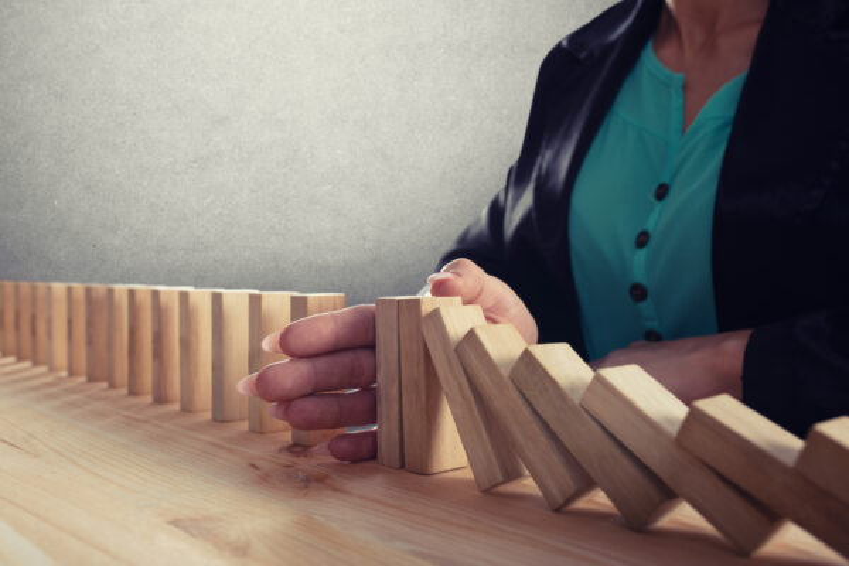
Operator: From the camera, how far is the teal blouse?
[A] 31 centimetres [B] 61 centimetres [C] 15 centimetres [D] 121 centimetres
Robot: [D] 121 centimetres
